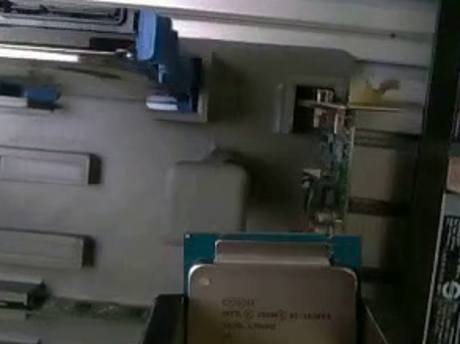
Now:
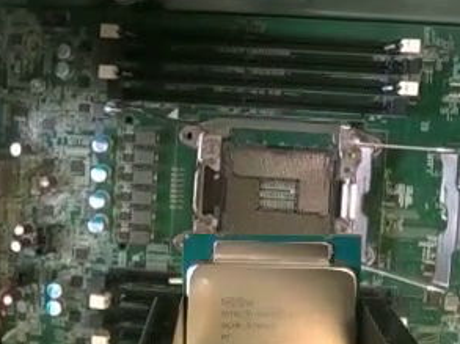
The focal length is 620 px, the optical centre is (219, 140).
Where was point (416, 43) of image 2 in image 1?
out of view
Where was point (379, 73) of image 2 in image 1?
out of view
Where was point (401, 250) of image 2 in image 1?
out of view
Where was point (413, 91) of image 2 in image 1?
out of view
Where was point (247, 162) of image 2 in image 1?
out of view
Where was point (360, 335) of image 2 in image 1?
on the gripper
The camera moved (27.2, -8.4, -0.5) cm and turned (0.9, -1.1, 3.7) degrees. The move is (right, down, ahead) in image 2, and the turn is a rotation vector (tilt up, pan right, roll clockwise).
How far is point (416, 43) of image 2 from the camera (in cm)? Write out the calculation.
In image 1: out of view, so can't triangulate
Depth ~ 30.0 cm
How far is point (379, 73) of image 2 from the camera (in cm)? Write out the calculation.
In image 1: out of view, so can't triangulate
Depth ~ 31.6 cm
